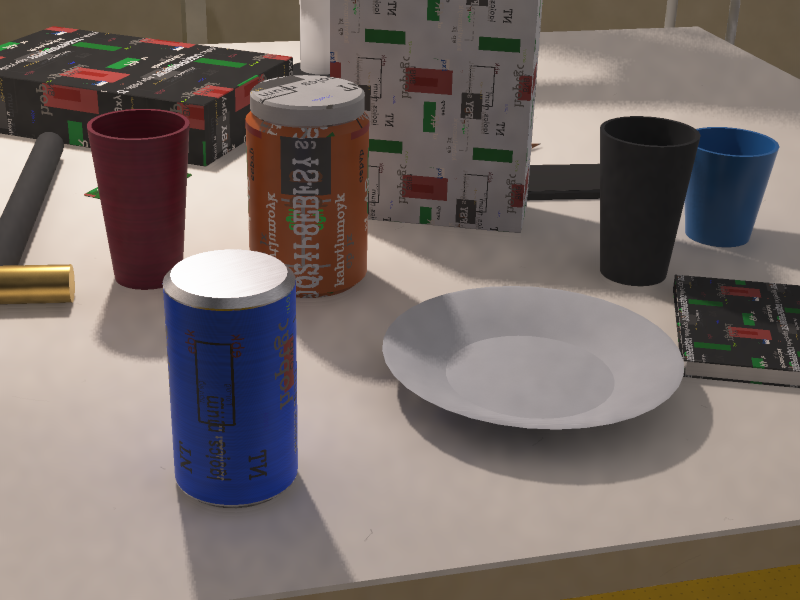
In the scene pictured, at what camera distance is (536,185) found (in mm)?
1065

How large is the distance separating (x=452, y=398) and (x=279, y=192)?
20.0 cm

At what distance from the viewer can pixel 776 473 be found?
687mm

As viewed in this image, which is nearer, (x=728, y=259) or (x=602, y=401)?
(x=602, y=401)

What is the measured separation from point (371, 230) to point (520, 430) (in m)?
0.311

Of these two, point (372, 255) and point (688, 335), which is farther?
point (372, 255)

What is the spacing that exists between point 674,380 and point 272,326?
264 millimetres

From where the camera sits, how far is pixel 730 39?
6.754 feet

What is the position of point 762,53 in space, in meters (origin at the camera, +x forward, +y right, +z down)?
(3.919, 1.151, -0.783)

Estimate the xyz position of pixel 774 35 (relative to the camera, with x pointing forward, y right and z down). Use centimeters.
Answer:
(389.3, 118.2, -83.5)

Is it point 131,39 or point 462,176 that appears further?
point 131,39

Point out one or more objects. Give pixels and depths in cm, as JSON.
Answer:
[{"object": "cup", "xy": [727, 185], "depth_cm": 94.4}]

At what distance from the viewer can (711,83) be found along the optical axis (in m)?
1.401

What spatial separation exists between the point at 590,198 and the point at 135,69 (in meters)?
0.454

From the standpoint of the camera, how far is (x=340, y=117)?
820mm

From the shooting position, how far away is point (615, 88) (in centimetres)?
137.2

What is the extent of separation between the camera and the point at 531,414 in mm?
729

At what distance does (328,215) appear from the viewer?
0.842 m
